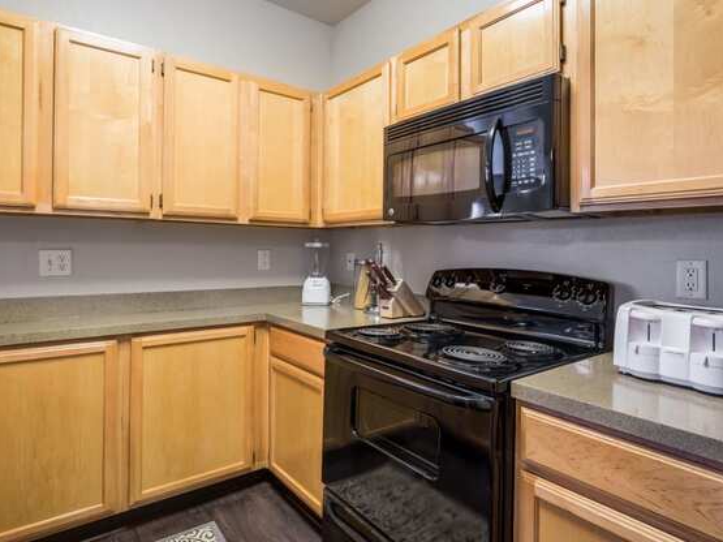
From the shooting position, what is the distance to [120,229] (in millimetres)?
2113

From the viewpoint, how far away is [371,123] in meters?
2.06

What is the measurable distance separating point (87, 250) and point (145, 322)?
56cm

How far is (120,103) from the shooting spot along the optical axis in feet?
5.94

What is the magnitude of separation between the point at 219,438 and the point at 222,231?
110 cm

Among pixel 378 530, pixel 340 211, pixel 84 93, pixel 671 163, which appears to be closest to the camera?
pixel 671 163

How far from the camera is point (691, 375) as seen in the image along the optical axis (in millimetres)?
1048

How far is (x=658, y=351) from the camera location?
3.63 ft

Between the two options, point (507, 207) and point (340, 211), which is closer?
point (507, 207)

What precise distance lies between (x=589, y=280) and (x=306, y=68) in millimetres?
2100

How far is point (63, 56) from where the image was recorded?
167 cm

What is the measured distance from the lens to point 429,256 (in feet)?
7.29

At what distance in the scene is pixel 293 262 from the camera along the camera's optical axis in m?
2.74

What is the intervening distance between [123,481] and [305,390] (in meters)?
0.82

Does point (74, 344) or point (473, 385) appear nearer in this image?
point (473, 385)

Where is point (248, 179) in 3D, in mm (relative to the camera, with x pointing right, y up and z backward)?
(-571, 461, -2188)

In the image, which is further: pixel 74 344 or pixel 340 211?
pixel 340 211

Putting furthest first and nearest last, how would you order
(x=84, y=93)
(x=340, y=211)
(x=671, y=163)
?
(x=340, y=211)
(x=84, y=93)
(x=671, y=163)

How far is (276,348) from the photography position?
2.04 m

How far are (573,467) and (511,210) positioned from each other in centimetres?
76

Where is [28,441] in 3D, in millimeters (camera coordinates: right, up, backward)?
(-1209, -616, -1535)

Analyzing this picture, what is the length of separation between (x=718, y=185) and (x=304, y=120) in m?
1.83

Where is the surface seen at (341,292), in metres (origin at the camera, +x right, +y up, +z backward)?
(-0.12, -0.13, -2.71)
